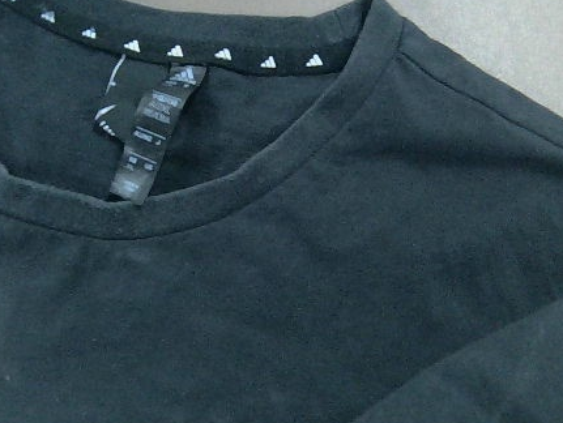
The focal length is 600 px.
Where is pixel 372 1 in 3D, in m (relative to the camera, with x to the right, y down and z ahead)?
(0.036, -0.084, 0.246)

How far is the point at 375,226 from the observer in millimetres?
234

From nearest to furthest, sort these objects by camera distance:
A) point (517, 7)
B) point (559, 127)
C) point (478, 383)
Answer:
1. point (478, 383)
2. point (559, 127)
3. point (517, 7)

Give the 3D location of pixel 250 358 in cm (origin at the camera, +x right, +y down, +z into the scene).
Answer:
(-1.2, 5.4, 22.0)

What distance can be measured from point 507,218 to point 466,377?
0.210ft

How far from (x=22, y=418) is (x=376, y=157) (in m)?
0.165

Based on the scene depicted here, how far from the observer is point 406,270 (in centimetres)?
23.0

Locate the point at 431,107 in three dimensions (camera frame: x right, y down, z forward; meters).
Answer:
(0.059, -0.040, 0.240)

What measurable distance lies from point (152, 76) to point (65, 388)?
4.97 inches

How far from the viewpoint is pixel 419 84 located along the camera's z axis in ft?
0.792

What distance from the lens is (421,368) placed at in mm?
217

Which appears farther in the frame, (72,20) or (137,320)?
(72,20)

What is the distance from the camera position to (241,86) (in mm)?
245

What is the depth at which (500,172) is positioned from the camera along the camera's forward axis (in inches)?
9.41

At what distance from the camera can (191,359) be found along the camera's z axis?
0.219 metres

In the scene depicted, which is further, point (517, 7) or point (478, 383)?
point (517, 7)

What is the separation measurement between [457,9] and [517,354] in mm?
144

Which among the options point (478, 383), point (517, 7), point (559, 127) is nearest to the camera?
point (478, 383)

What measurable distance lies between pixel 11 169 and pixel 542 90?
21.7cm

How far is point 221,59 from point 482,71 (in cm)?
10.5

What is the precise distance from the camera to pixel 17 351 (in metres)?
0.219

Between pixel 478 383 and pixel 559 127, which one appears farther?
pixel 559 127

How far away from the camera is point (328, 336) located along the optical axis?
223mm
